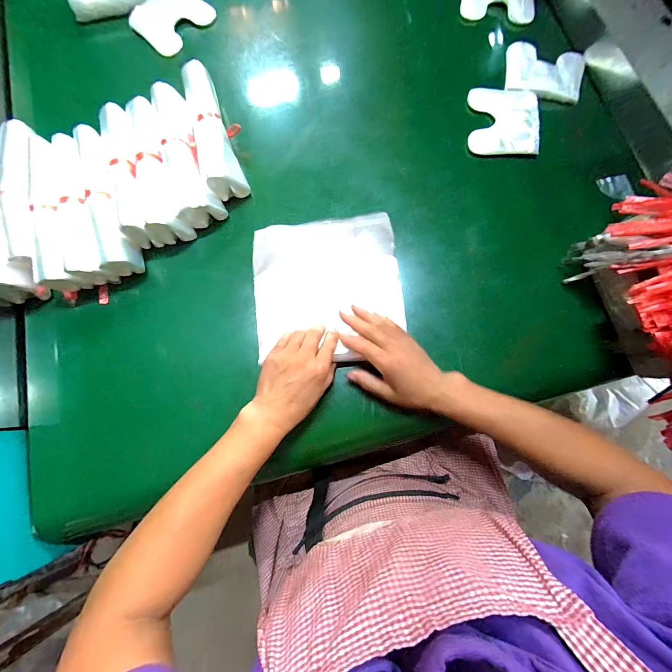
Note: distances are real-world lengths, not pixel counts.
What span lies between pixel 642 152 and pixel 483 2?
36.6cm

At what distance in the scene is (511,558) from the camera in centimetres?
22.2

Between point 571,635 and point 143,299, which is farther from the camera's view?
point 143,299

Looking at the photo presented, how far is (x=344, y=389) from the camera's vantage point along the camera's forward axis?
38.7 centimetres

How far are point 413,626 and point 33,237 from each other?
0.559 metres

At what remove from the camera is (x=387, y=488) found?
408 millimetres

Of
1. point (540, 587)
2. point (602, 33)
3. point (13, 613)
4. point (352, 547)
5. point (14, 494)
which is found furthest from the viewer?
point (13, 613)

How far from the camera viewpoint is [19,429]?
381 millimetres

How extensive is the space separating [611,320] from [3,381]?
0.804 metres

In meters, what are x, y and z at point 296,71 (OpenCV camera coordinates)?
(-0.067, -0.454, 0.506)

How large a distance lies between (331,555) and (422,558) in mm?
85

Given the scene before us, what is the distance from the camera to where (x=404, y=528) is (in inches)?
10.34

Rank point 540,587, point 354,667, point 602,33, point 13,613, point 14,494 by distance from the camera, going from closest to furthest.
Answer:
point 354,667
point 540,587
point 14,494
point 602,33
point 13,613

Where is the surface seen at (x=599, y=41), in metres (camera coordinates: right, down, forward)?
(0.411, -0.460, 0.460)

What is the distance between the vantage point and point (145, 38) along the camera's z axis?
50.3cm

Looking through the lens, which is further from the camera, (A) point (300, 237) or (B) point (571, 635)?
(A) point (300, 237)

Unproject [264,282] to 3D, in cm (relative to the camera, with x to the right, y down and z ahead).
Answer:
(-9.8, -7.4, 40.9)

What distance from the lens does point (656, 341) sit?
0.318m

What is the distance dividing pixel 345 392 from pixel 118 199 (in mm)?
396

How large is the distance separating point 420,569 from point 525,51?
0.732m

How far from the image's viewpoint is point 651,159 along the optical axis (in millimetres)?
431

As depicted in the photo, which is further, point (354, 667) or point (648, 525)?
point (648, 525)

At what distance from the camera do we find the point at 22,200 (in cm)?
37.9
